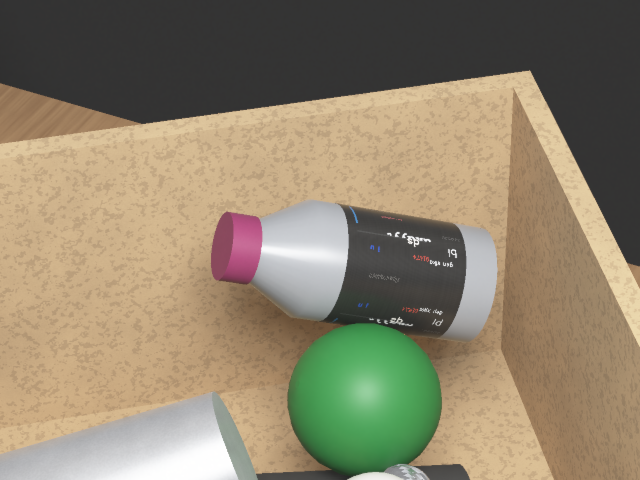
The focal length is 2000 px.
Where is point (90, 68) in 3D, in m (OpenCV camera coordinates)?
(-0.283, -0.212, 2.470)

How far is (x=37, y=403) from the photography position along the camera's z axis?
3.288 ft

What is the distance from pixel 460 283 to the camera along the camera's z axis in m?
0.871

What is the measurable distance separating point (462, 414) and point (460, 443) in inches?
0.80

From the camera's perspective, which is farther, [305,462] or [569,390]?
[305,462]

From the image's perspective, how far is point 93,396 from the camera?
1.007 m

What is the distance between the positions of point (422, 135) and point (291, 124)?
0.212 ft

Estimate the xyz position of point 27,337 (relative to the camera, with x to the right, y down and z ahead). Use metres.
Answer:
(-0.142, 0.047, 0.974)

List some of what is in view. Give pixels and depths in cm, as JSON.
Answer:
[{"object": "ball", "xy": [364, 399], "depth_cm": 83.3}]

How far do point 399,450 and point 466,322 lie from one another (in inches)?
2.79

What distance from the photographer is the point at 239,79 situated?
2445mm

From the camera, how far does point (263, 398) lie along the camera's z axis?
1.020 metres

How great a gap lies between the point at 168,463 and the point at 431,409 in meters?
0.173

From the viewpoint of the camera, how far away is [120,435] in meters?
0.718

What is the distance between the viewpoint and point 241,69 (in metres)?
2.461

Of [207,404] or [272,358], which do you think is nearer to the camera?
[207,404]

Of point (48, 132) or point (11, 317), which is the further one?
point (48, 132)

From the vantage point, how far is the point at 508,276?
3.293 ft
